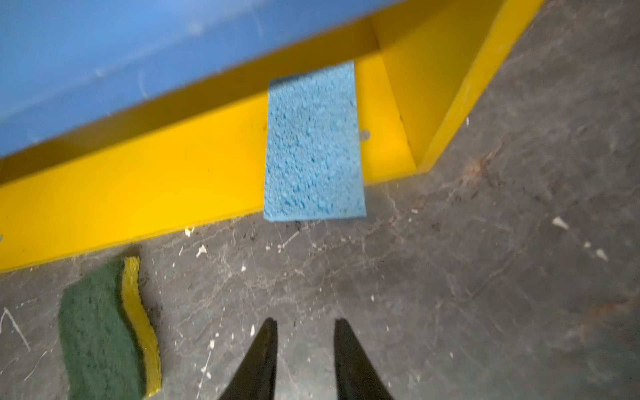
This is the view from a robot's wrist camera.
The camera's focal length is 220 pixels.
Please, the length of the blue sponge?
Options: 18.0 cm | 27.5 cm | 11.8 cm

11.8 cm

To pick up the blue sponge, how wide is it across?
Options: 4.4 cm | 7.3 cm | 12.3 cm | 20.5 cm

7.3 cm

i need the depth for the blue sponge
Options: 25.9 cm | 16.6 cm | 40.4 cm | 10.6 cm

16.6 cm

